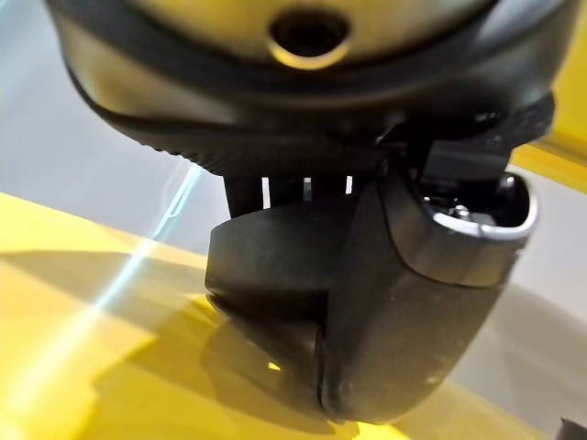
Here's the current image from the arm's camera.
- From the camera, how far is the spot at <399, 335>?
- The camera is separated from the spot at <399, 335> by 6.7 centimetres.
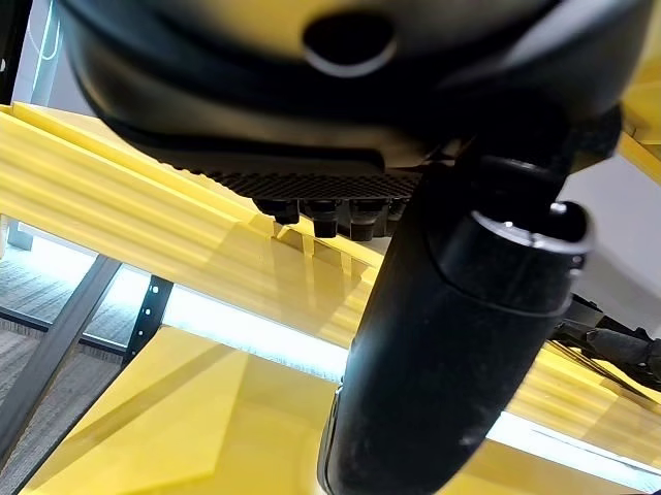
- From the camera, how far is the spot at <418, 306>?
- The camera is separated from the spot at <418, 306> by 6.7 centimetres.
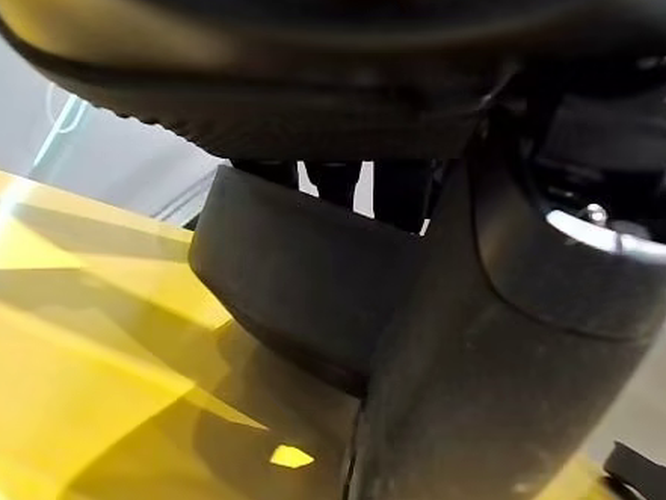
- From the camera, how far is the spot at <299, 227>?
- The camera is separated from the spot at <299, 227> by 10.1 centimetres.
